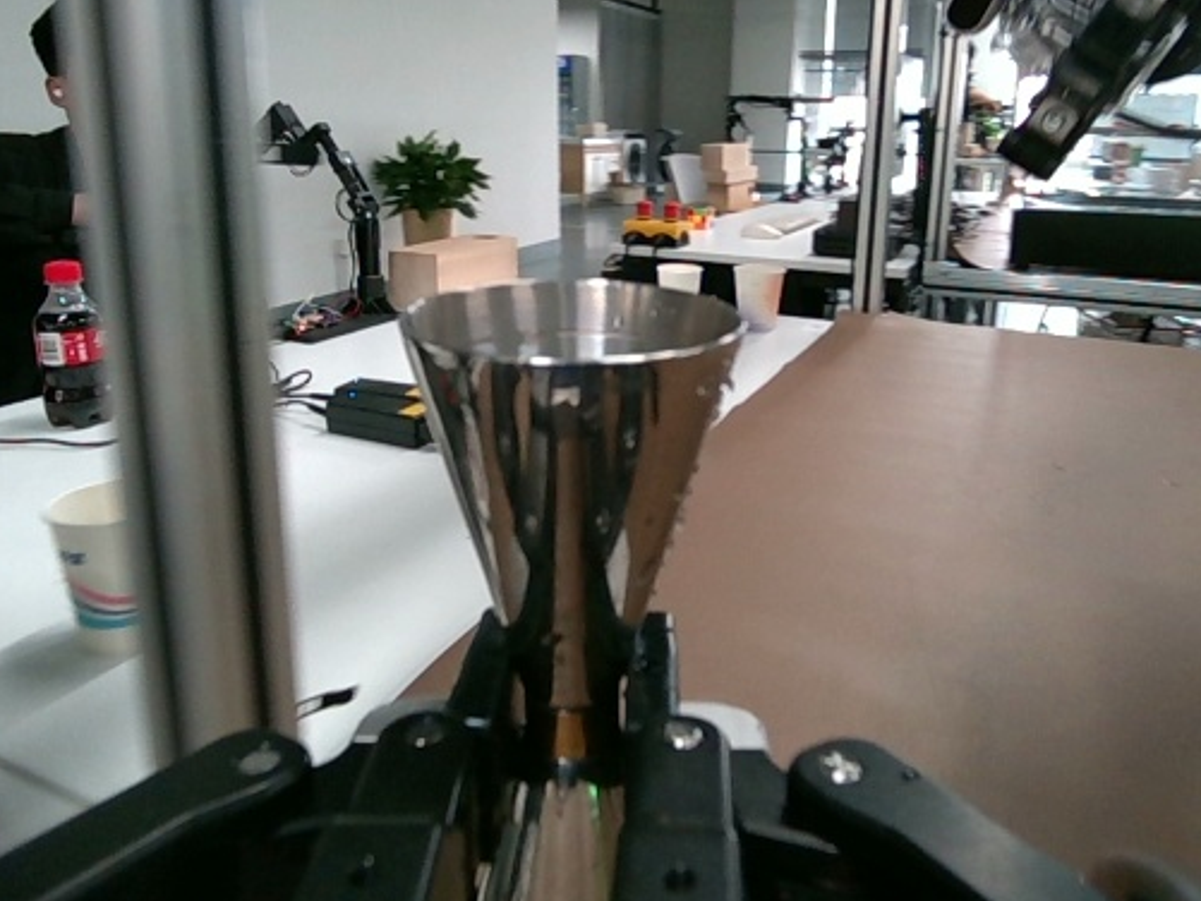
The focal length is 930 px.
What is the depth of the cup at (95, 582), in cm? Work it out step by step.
Physical size ~ 9.3 cm
Edge pixels: (80, 489), (107, 652)
Size in the image = sqrt((107 - 80)**2 + (652 - 489)**2) = 165 px
Depth = focal length * physical size / size in the image = 930 * 9.3 / 165 = 52.4 cm
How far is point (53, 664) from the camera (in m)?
0.506
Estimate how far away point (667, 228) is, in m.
2.174
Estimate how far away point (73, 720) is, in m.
0.458
